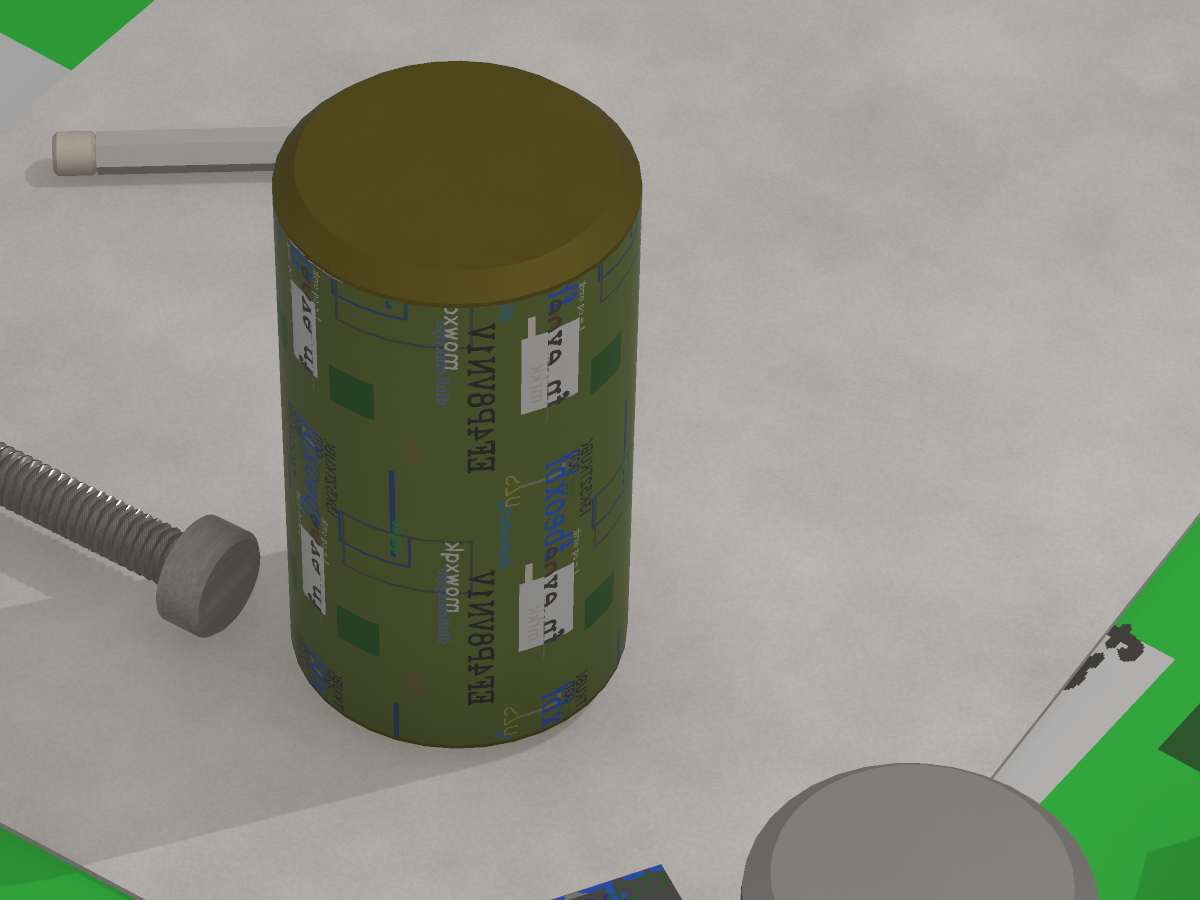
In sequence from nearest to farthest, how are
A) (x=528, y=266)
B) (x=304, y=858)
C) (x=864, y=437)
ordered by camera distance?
1. (x=528, y=266)
2. (x=304, y=858)
3. (x=864, y=437)

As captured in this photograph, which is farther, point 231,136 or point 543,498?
point 231,136

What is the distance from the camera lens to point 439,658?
0.822 metres

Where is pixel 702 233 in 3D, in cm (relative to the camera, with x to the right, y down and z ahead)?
(2.2, -4.7, 95.5)

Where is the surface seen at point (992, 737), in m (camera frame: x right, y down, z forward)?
(0.076, 0.056, 0.849)

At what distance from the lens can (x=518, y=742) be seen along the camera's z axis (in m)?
0.846

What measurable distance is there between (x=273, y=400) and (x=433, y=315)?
0.157m

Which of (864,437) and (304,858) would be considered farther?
(864,437)

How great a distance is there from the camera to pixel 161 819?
830 millimetres

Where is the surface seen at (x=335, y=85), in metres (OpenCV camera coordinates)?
(-0.059, -0.082, 0.989)

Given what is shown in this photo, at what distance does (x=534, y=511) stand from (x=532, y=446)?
1.7 centimetres

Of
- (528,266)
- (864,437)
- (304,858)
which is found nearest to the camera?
(528,266)

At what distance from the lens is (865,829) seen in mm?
656

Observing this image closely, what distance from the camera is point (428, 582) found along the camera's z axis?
80.8 cm

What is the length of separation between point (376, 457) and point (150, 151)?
0.191m

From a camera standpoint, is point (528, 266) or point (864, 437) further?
point (864, 437)

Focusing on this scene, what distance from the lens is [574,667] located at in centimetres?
83.7

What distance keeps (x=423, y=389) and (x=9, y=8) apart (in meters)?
0.272

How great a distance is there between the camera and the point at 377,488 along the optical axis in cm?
79.5

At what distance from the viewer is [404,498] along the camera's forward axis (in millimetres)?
795

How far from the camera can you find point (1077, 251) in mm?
953

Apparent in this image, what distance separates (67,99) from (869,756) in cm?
25.9
